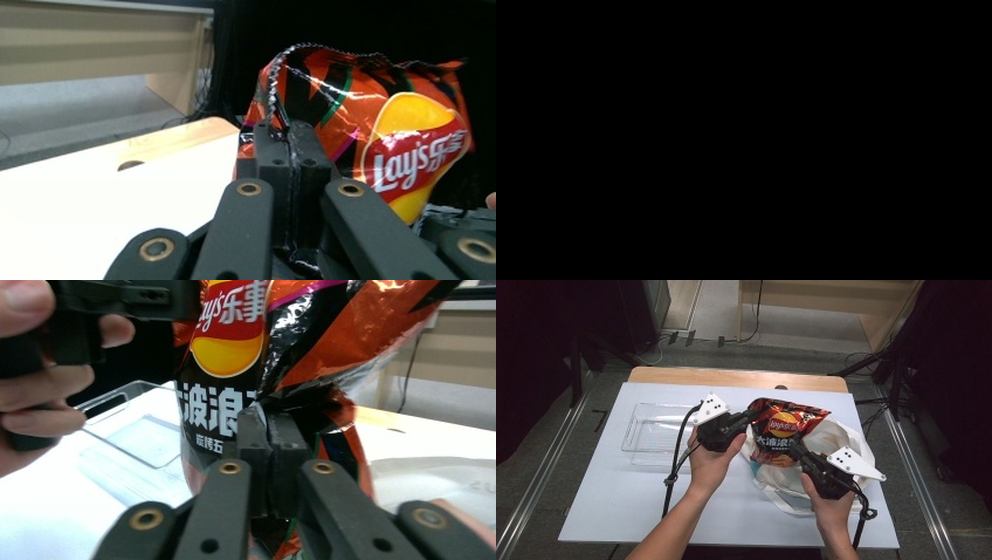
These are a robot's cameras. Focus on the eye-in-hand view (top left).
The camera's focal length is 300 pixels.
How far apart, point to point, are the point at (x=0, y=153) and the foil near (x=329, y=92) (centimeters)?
170.7 centimeters

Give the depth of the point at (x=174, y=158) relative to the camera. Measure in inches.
18.8 inches

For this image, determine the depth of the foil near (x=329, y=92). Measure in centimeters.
14.4 centimeters

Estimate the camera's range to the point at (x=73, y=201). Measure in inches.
14.5 inches

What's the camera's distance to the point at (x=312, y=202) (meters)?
0.085 meters

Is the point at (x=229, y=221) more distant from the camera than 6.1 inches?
no

